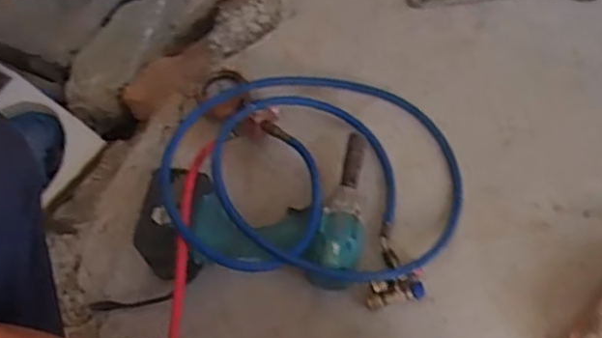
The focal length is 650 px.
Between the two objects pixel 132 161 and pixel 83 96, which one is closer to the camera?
pixel 132 161

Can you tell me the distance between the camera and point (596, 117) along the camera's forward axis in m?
0.865

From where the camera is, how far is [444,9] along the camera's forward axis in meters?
0.997

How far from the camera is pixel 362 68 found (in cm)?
95.3

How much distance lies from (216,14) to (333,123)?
398mm

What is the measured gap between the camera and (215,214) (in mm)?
768

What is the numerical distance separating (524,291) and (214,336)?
0.366 meters

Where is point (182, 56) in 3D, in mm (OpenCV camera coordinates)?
(-209, -198, 1137)

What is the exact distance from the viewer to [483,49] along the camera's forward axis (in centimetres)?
93.8

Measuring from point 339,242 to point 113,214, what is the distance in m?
0.323

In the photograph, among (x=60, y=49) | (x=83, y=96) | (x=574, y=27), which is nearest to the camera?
(x=574, y=27)

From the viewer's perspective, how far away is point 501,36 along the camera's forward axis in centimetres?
94.4

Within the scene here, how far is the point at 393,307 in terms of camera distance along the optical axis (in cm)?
76.3

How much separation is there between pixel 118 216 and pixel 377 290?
35.6 cm

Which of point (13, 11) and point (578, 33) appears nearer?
point (578, 33)

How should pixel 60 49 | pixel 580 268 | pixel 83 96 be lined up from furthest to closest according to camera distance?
pixel 60 49, pixel 83 96, pixel 580 268

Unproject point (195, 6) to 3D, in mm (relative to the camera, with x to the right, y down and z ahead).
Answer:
(-198, -306, 1213)

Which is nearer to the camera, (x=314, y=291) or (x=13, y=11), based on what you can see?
(x=314, y=291)

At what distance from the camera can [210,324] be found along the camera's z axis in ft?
2.492

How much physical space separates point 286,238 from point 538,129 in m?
0.375

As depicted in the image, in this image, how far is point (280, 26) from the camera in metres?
1.011

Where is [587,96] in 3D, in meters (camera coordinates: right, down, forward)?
(0.386, -0.098, 0.878)

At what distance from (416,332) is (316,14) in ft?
1.715
